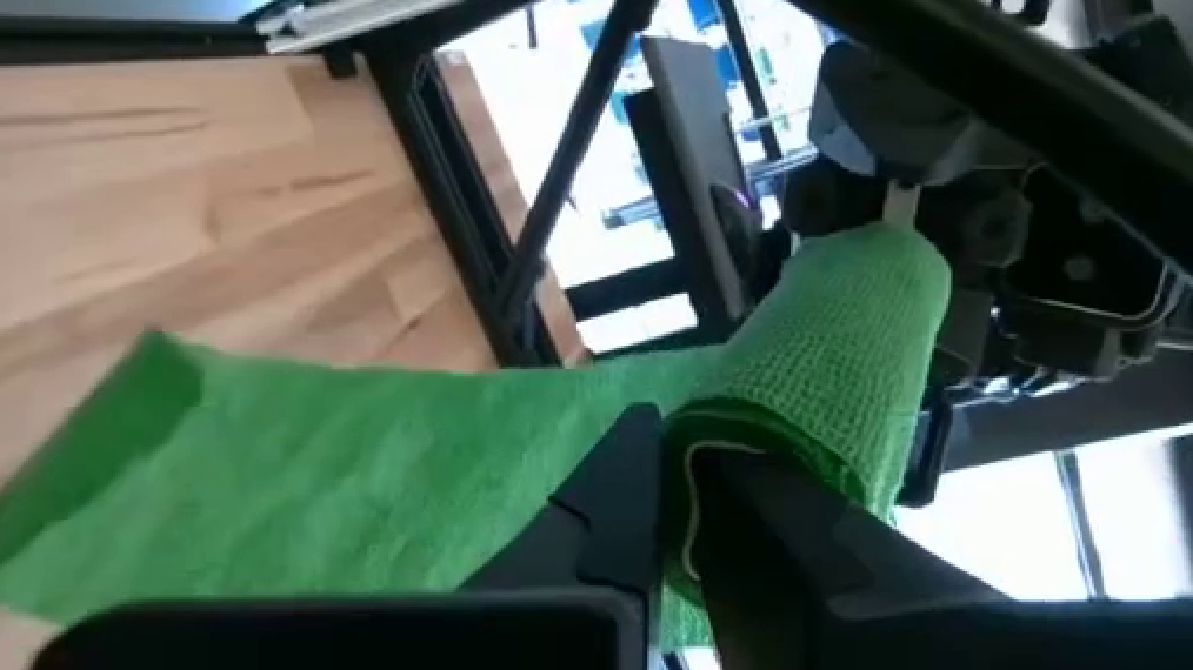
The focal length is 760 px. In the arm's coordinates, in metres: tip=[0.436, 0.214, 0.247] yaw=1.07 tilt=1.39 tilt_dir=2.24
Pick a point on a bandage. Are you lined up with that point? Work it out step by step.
Bandage: pixel (718, 440)
Spot straight below the gripper: (684, 434)
Error right in the image ≈ -0.012 m, ignoring height (the point only appears right of the landing spot because of the viewpoint)
Error up in the image ≈ -0.010 m
Image right, in the arm's axes = (cos(yaw), sin(yaw)) = (cos(1.07), sin(1.07)) = (0.480, 0.877)
Image up, in the arm's axes = (-sin(yaw), cos(yaw)) = (-0.877, 0.480)
Move = error right × image right + error up × image up = -0.012 × (0.480, 0.877) + (-0.010) × (-0.877, 0.480) = (0.003, -0.015) m
New position = tip + move = (0.436, 0.214) + (0.003, -0.015) = (0.439, 0.199) m
Length of the move = √(0.003² + (-0.015)²) = 0.015 m
Lined up (within 0.02 m)? 0.015 < 0.02, so yes
